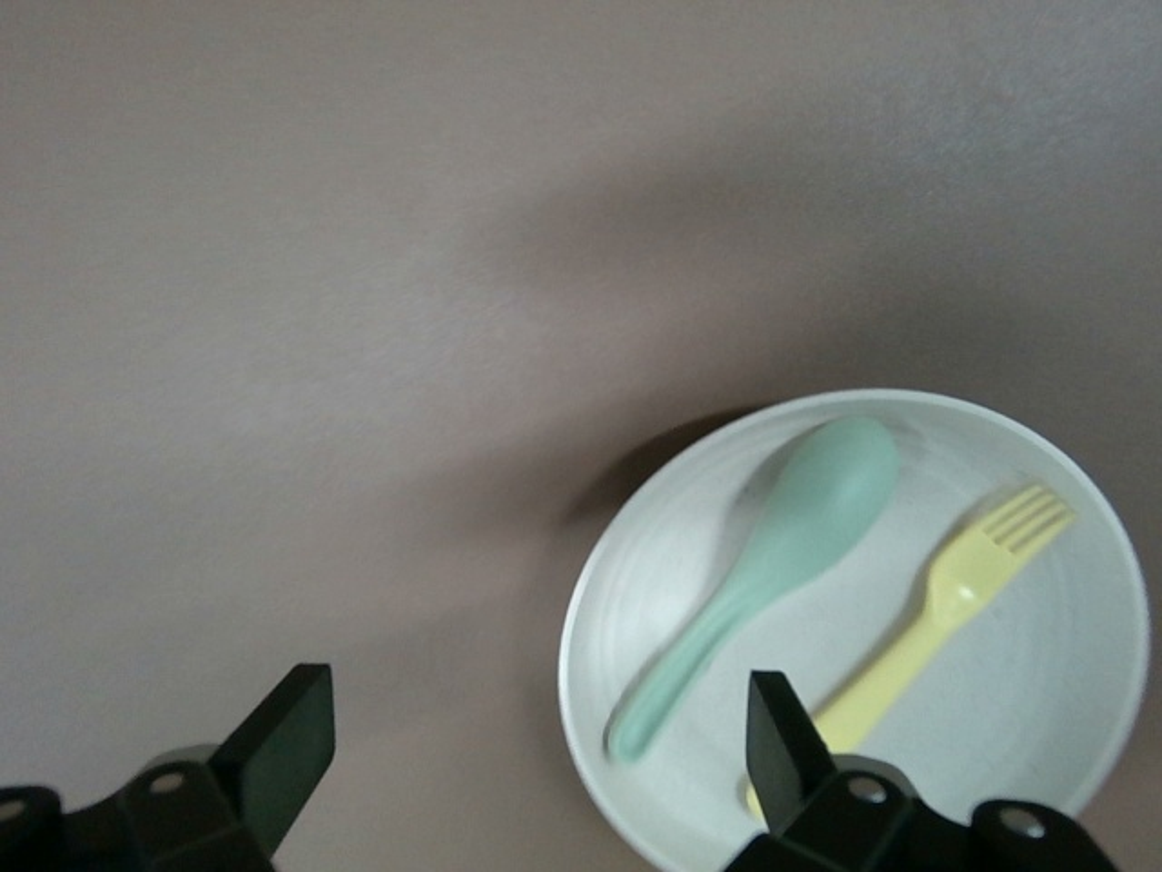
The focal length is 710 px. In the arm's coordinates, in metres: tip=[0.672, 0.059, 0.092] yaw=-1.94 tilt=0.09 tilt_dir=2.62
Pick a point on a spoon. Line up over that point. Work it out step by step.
Spoon: at (832, 489)
Spot straight below the gripper: (561, 568)
Error right in the picture ≈ 0.091 m
Error up in the picture ≈ 0.033 m
Picture right, in the arm's axes = (cos(yaw), sin(yaw)) = (cos(-1.94), sin(-1.94)) = (-0.361, -0.933)
Picture up, in the arm's axes = (-sin(yaw), cos(yaw)) = (0.933, -0.361)
Move = error right × picture right + error up × picture up = 0.091 × (-0.361, -0.933) + 0.033 × (0.933, -0.361) = (-0.002, -0.097) m
New position = tip + move = (0.672, 0.059) + (-0.002, -0.097) = (0.670, -0.038) m
Distance to move = √((-0.002)² + (-0.097)²) = 0.097 m
Lined up to begin with (within 0.02 m)? 0.097 ≥ 0.02, so no
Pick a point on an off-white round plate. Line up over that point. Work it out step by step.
Off-white round plate: at (1023, 709)
Spot straight below the gripper: (561, 568)
Error right in the picture ≈ 0.173 m
Error up in the picture ≈ -0.057 m
Picture right, in the arm's axes = (cos(yaw), sin(yaw)) = (cos(-1.94), sin(-1.94)) = (-0.361, -0.933)
Picture up, in the arm's axes = (-sin(yaw), cos(yaw)) = (0.933, -0.361)
Move = error right × picture right + error up × picture up = 0.173 × (-0.361, -0.933) + (-0.057) × (0.933, -0.361) = (-0.116, -0.141) m
New position = tip + move = (0.672, 0.059) + (-0.116, -0.141) = (0.556, -0.082) m
Distance to move = √((-0.116)² + (-0.141)²) = 0.183 m
Lined up to begin with (within 0.02 m)? 0.183 ≥ 0.02, so no
